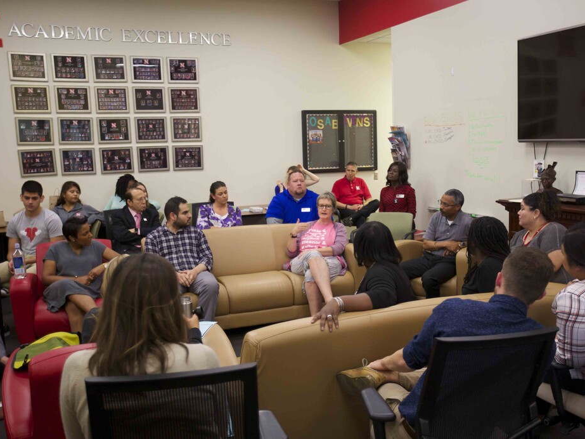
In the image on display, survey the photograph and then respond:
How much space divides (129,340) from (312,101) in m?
6.94

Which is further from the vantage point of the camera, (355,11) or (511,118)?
(355,11)

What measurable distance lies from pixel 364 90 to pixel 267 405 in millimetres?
6914

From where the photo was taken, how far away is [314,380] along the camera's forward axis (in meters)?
2.23

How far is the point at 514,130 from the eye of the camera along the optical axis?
5.19 m

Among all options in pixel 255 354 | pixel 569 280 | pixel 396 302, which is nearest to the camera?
pixel 255 354

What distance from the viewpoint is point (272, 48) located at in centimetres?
786

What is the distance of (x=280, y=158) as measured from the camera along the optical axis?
316 inches

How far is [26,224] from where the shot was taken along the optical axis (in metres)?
5.47

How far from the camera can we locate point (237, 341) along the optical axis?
4.53 m

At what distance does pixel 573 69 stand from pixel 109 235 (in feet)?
15.5

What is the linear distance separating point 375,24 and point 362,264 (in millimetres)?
5162

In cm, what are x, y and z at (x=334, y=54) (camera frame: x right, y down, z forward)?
(65, -251, 823)

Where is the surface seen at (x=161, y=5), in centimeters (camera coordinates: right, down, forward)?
(-173, -282, 723)

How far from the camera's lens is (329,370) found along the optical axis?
224 cm

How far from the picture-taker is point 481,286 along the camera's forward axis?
3071 mm

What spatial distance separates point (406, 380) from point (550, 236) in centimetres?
191

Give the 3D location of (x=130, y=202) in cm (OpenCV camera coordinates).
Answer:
(-165, -17, 561)

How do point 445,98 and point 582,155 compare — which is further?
point 445,98

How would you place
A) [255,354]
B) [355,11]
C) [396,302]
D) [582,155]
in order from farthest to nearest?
[355,11] → [582,155] → [396,302] → [255,354]

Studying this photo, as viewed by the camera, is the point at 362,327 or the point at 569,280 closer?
the point at 362,327

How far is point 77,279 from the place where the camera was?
437cm

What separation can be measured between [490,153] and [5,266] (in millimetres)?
4936
